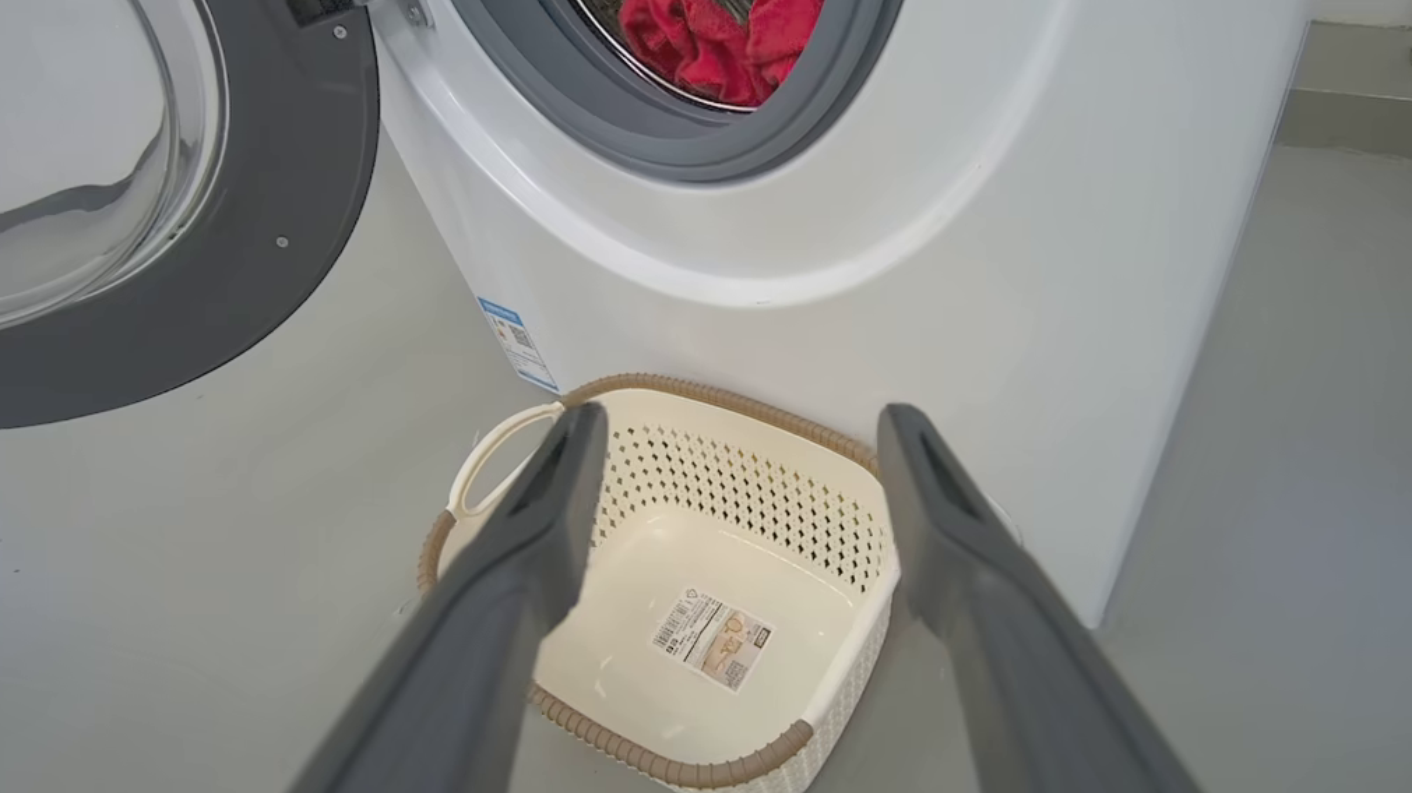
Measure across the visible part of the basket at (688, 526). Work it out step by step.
Real size ≈ 23.4 cm
Edge pixels: (582, 739), (751, 401)
Size in the image = √((751 − 582)² + (739 − 401)²) = 378 px
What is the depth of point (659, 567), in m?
0.558
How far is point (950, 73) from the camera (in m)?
0.276
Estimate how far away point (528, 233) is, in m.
0.523
